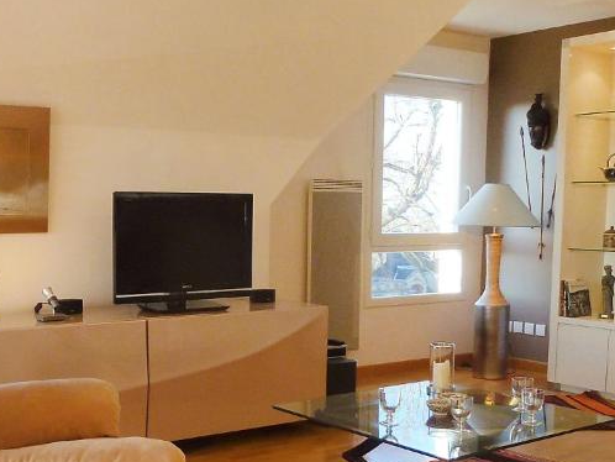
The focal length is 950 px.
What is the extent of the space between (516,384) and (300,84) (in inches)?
93.3

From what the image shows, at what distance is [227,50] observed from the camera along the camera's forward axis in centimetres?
499

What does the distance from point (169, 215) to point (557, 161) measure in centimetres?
296

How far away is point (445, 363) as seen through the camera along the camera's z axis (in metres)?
3.83

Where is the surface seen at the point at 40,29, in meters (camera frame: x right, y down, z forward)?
(-1.23, -0.93, 4.35)

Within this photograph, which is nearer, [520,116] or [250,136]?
[250,136]

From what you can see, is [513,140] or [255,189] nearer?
[255,189]

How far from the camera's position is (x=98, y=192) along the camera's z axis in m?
4.94

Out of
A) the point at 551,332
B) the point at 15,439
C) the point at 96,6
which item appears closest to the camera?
the point at 15,439

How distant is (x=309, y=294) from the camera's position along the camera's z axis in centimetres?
618

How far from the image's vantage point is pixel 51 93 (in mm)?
4633

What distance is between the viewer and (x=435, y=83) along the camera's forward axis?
7014 millimetres

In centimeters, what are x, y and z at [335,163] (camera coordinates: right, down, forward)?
(17, -44, 641)

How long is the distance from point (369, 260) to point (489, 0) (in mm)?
1855

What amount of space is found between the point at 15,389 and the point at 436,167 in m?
4.66

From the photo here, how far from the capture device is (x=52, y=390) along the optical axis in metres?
3.00

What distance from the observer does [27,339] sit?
4.16 meters

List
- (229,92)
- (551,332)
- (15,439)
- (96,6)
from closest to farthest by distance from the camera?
(15,439), (96,6), (229,92), (551,332)

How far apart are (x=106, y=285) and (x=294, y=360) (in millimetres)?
1080

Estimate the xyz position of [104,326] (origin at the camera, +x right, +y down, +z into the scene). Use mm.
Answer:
(-951, 447, 4379)

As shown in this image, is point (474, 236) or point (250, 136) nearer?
point (250, 136)

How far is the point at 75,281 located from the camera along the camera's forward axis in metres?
4.88

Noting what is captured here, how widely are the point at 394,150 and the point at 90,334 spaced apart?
3177 millimetres
